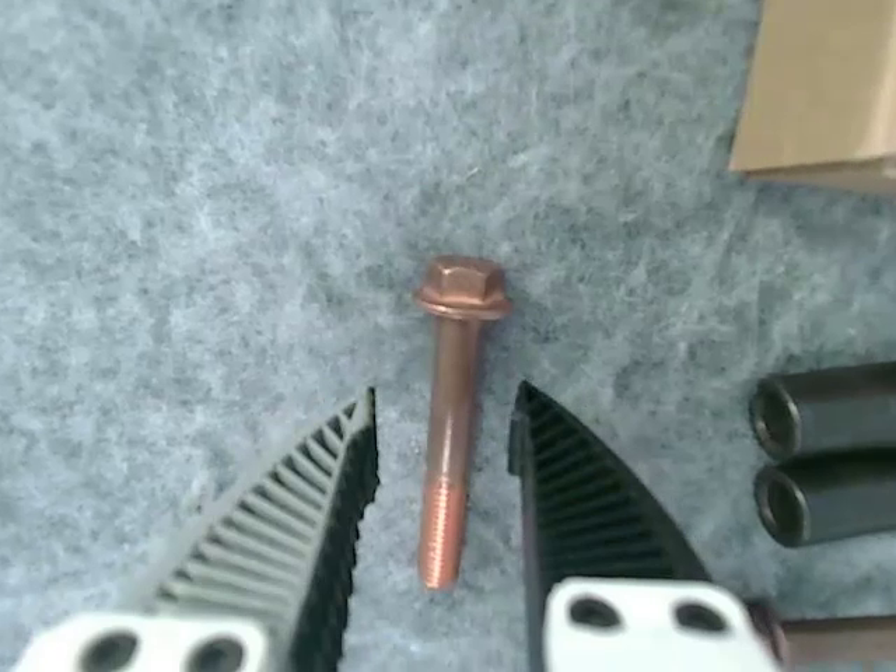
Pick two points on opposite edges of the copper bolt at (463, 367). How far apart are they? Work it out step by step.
Actual size ≈ 6.0 cm
Edges: (462, 258), (465, 531)
Size in the image = √((465 − 462)² + (531 − 258)²) = 273 px
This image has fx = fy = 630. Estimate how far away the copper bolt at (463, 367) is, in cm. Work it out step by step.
Distance = focal length × actual size ÷ size in the image = 630 × 6.0 ÷ 273 = 13.8 cm
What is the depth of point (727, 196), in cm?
12.8
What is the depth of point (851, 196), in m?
0.130
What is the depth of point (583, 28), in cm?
12.1
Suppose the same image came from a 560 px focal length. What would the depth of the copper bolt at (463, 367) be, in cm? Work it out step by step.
Distance = focal length × actual size ÷ size in the image = 560 × 6.0 ÷ 273 = 12.3 cm
